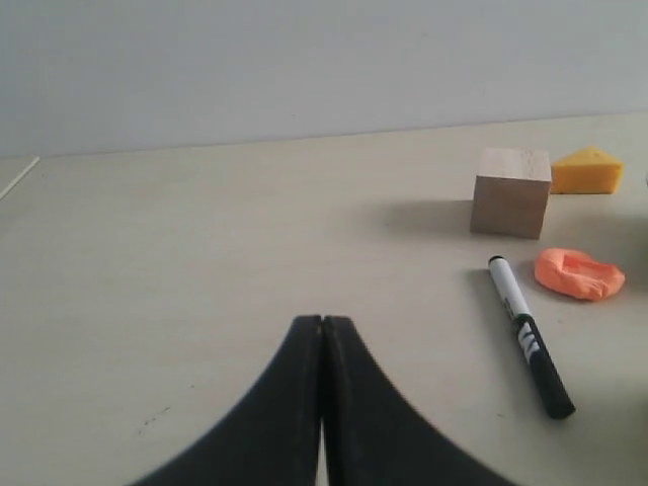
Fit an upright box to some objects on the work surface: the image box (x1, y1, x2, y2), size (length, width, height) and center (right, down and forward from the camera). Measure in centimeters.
- black and white marker: [488, 255, 575, 419], [13.9, 1.6, 1.6], [13.9, 6.1, 35.6] cm

